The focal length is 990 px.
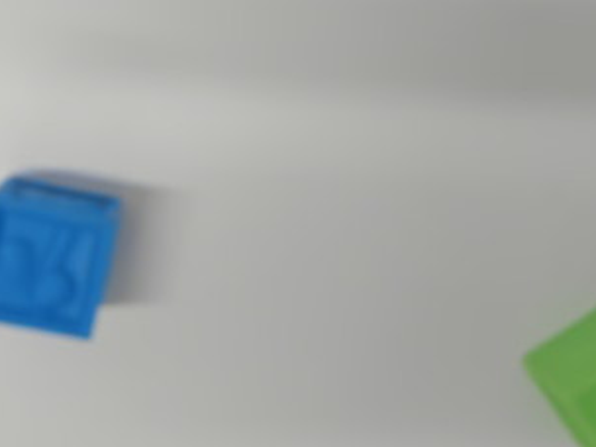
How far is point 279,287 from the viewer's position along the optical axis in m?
0.466

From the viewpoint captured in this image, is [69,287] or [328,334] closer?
[69,287]

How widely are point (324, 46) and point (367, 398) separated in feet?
0.550

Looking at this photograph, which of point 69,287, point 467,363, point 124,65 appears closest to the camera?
point 69,287

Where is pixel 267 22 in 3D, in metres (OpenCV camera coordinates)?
(-0.014, -0.090, 0.446)

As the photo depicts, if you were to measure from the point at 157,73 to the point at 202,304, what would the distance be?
0.109 m

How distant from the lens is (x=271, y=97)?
1.482 ft

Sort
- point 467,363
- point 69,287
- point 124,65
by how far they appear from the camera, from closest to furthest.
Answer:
point 69,287 < point 124,65 < point 467,363

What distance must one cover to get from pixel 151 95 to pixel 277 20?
65 millimetres

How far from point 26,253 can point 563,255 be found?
247mm

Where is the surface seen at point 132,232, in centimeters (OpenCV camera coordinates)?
(-7.7, 0.4, 45.5)

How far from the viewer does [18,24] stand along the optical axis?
433 mm

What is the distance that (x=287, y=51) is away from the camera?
449 mm

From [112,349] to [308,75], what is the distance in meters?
0.157

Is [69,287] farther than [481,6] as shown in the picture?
No

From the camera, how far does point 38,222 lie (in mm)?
403

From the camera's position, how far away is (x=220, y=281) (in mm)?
463

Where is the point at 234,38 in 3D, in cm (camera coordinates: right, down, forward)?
(-2.9, -8.3, 44.5)

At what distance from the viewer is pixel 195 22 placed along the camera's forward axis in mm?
442

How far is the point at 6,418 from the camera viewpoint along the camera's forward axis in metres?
0.462

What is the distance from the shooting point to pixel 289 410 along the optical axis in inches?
18.77

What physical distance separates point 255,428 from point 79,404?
0.280ft

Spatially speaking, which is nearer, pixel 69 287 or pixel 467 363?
pixel 69 287
